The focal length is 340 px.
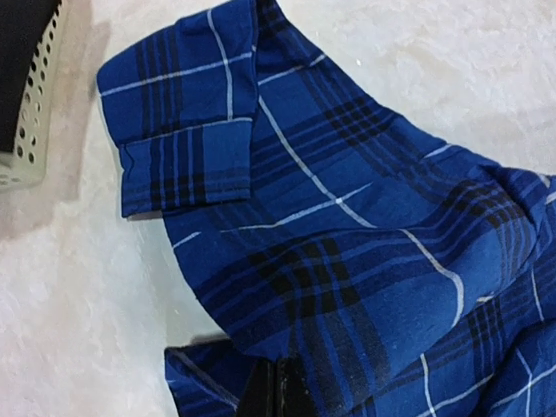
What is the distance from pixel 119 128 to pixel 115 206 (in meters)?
0.058

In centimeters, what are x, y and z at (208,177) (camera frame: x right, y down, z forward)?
(-4.5, -2.0, 21.6)

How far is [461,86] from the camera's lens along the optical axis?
0.255m

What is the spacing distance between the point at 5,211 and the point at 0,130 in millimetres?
131

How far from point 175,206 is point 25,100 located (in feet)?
0.487

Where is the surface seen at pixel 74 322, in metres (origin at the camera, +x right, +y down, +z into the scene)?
(-0.153, 0.087, 0.216)

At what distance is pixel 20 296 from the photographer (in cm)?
21.6

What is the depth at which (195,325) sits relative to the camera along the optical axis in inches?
8.65

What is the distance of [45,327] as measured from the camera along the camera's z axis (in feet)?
0.702

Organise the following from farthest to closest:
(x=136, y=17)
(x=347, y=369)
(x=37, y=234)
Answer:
(x=136, y=17) → (x=37, y=234) → (x=347, y=369)

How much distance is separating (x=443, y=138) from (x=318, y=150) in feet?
0.351

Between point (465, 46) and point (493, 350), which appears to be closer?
point (493, 350)

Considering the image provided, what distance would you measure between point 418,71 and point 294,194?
0.155m

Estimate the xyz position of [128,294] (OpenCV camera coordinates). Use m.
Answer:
(-0.106, 0.062, 0.221)

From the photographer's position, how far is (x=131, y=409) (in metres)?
0.207

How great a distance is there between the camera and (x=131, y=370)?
0.213 metres

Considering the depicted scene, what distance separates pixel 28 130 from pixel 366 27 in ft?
0.953

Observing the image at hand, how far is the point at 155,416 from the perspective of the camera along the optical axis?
0.208 m

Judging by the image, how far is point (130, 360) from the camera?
21.4cm

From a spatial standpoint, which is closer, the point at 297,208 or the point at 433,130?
the point at 297,208

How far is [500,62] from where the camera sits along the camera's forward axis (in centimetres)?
26.3

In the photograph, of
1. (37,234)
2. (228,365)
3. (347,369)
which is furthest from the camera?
(37,234)

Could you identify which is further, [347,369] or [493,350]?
[493,350]
